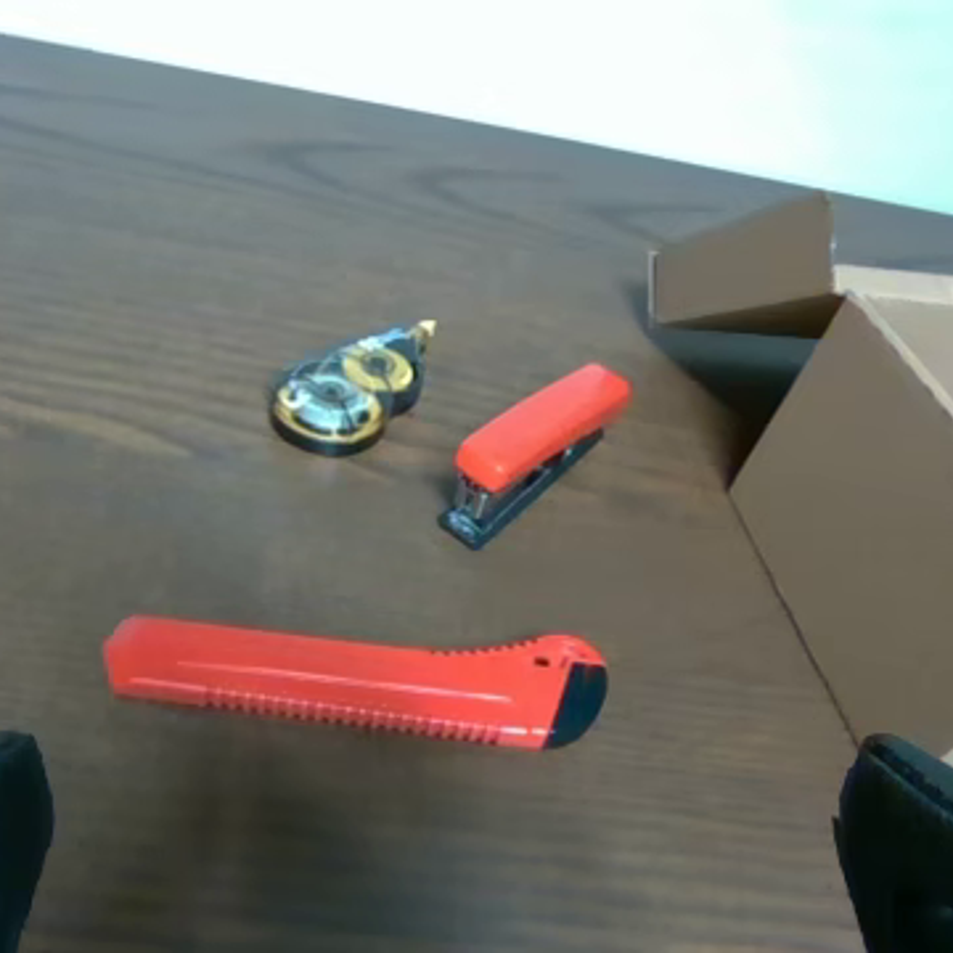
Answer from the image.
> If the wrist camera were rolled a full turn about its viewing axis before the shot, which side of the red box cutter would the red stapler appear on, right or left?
Right
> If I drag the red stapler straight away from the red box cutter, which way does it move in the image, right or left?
Right
